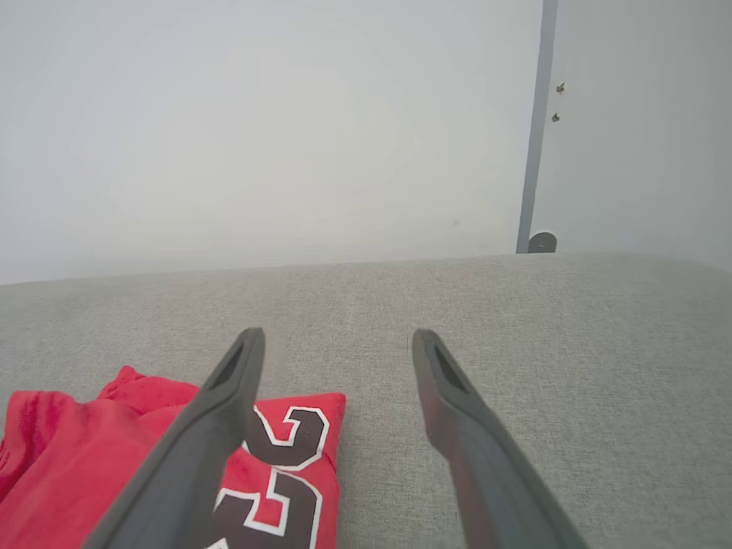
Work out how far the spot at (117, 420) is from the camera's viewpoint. 0.216 m
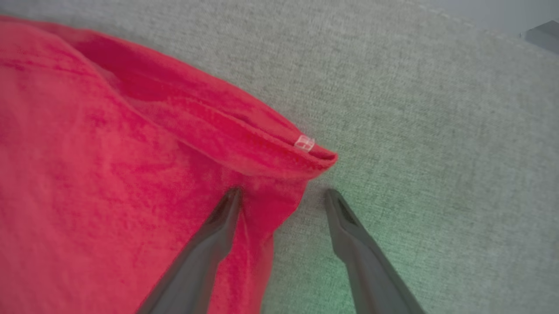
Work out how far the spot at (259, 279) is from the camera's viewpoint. 0.107 m
